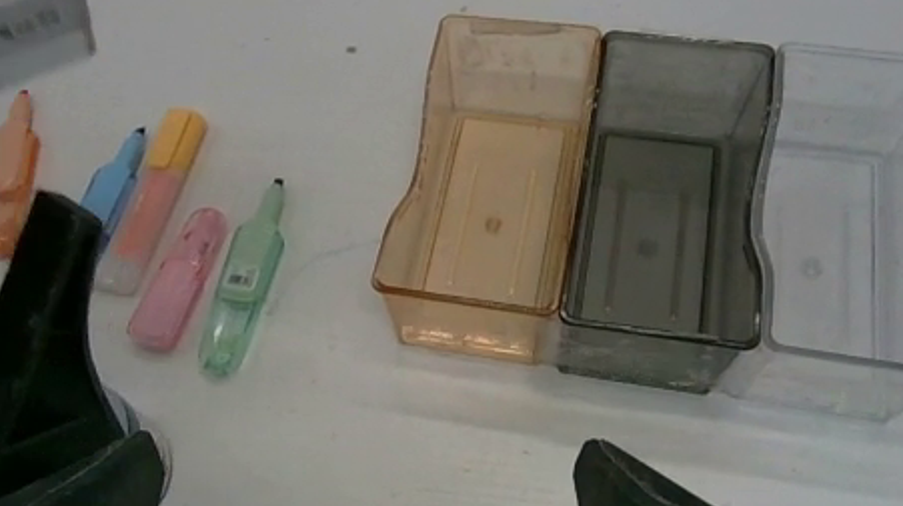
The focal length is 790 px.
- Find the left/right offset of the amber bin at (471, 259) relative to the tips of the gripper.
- right: 4.3 cm
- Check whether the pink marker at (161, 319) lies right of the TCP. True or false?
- false
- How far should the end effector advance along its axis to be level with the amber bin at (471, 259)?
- around 22.6 cm
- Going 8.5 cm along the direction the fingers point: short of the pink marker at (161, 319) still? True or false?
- true
